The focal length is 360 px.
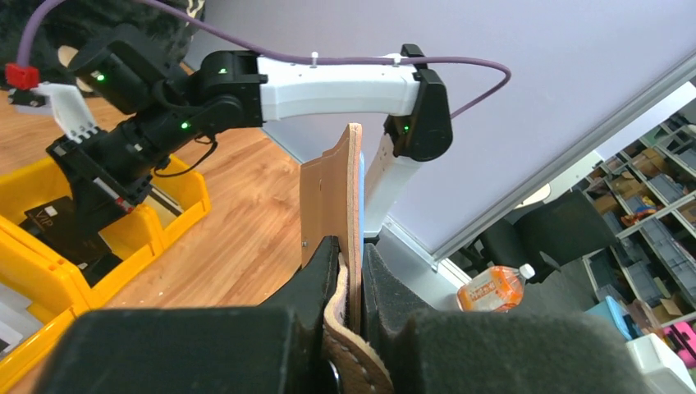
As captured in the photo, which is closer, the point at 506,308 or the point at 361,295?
the point at 361,295

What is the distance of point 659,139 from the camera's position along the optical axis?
5.219m

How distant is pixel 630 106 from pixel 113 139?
870mm

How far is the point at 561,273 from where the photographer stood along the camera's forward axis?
404.0 centimetres

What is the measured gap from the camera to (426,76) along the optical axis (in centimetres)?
39.7

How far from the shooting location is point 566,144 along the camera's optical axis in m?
0.768

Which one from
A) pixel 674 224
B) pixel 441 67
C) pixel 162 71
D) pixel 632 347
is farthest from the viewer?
pixel 674 224

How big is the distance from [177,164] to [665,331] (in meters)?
4.344

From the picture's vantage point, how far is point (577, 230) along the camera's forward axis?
2.356 meters

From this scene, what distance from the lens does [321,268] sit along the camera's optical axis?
0.347 feet

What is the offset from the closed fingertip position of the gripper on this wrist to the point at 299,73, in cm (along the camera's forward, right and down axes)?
(22.7, -5.7, -15.4)

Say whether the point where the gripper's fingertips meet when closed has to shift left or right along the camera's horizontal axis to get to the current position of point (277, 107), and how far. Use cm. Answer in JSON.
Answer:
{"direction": "left", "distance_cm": 8.1}

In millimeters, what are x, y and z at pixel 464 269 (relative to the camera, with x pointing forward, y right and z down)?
(2519, 788, 490)

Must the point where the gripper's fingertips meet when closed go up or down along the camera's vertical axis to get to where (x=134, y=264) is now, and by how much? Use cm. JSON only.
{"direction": "down", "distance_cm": 6.6}

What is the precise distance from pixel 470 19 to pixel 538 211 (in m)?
2.285

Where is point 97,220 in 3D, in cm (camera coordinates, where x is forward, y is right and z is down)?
(41.3, -30.3, 2.3)

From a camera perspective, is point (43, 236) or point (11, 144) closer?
point (43, 236)

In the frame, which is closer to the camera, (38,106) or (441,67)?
(38,106)

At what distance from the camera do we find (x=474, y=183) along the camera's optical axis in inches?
34.43

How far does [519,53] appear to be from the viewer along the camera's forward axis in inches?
28.36

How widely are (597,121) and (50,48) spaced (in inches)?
39.31

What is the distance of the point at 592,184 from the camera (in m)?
5.731

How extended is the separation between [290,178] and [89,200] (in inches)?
18.73

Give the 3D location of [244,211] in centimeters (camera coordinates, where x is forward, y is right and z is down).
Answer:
(69.1, -21.5, 2.1)

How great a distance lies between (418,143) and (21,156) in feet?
1.850

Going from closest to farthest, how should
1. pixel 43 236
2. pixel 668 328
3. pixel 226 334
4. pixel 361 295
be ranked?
pixel 226 334, pixel 361 295, pixel 43 236, pixel 668 328

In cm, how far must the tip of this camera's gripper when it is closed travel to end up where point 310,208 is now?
4.5
